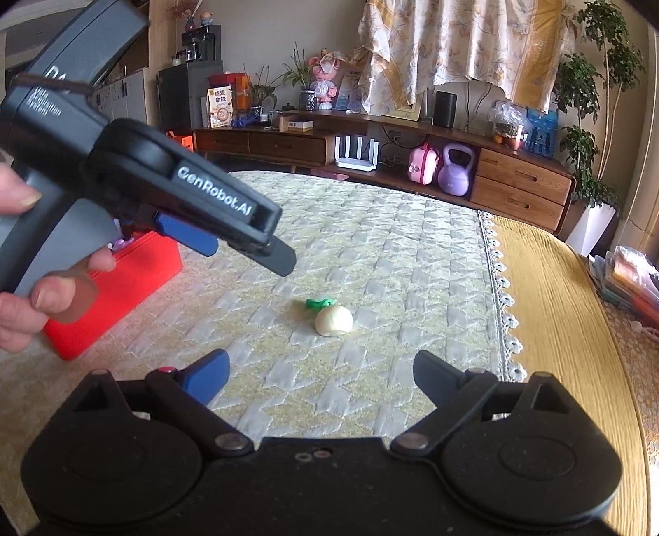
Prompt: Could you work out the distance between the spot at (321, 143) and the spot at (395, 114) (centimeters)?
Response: Around 46.9 centimeters.

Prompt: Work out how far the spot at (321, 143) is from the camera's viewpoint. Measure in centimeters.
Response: Around 165.2 centimeters.

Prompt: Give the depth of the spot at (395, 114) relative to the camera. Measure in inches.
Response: It's roughly 61.3 inches from the lens.

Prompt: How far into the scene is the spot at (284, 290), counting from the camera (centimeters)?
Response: Somewhere near 30.6 centimeters.

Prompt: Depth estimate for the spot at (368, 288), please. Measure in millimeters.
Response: Looks like 311 millimeters.

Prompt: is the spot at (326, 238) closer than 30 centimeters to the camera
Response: No

